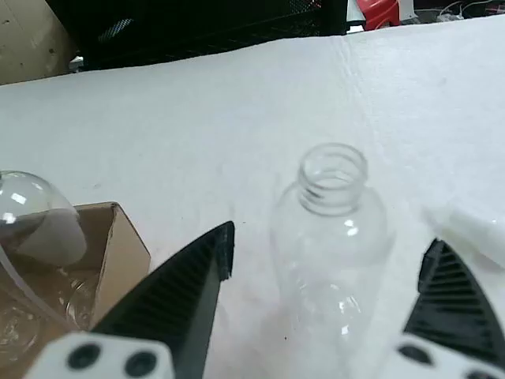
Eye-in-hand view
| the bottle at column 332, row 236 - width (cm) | 7.6 |
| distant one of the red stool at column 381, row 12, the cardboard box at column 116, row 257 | red stool |
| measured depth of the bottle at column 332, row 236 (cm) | 23.6 |
